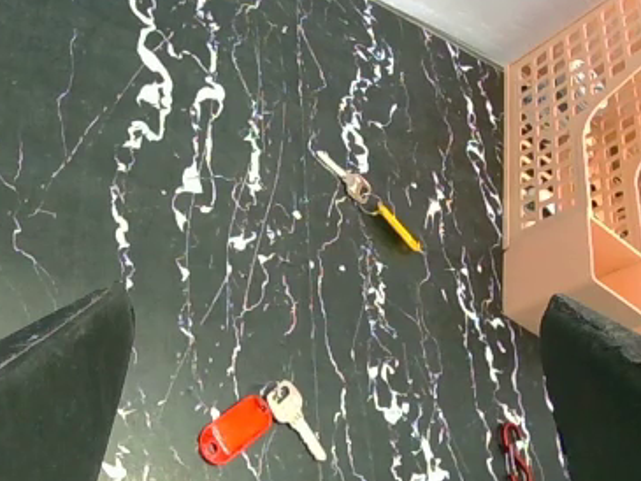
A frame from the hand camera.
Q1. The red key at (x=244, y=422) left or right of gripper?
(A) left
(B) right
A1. A

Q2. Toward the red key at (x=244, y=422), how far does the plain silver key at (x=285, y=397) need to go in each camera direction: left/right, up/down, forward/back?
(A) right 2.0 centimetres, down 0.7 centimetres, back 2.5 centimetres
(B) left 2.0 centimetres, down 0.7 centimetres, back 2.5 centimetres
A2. B

